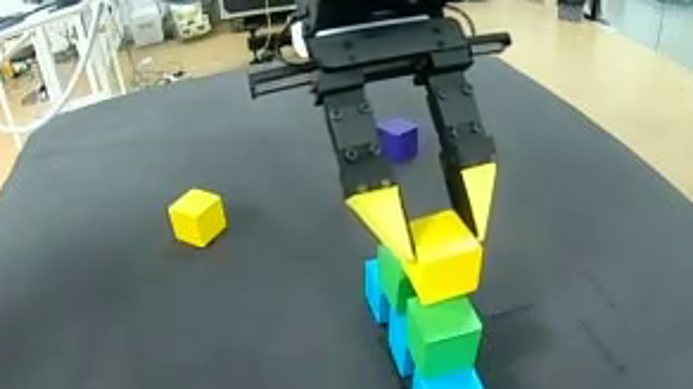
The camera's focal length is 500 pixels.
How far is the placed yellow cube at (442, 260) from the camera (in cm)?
24.4
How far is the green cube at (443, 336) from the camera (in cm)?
23.9
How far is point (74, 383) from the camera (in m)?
0.287
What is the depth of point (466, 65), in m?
0.229
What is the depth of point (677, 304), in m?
0.303
